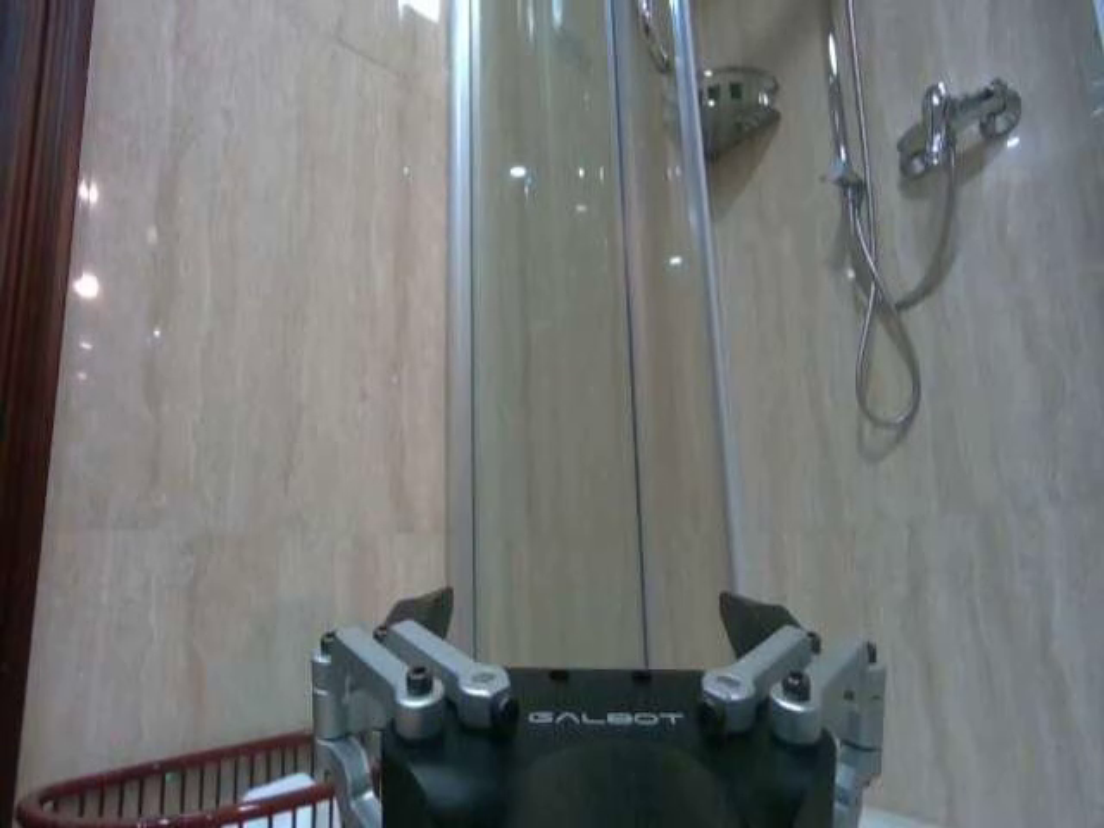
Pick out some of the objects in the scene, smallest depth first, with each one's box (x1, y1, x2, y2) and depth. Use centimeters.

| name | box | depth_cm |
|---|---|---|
| dark wooden door frame | [0, 0, 93, 825] | 68.4 |
| glass shower door | [457, 0, 731, 666] | 74.2 |

